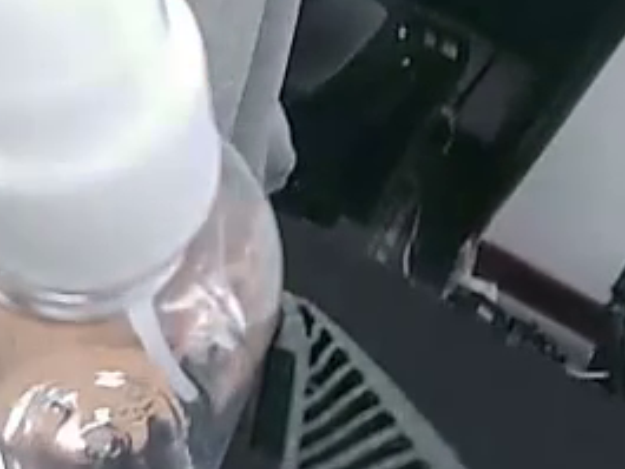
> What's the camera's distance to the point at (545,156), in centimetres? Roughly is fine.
approx. 176 centimetres
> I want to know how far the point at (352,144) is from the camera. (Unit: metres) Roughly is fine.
approx. 1.60 metres
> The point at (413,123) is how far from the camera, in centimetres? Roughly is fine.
approx. 160 centimetres
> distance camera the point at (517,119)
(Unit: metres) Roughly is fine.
approx. 1.68 metres
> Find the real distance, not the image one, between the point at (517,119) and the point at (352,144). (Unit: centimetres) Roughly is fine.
approx. 26 centimetres
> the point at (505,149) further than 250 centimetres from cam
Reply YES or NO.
NO
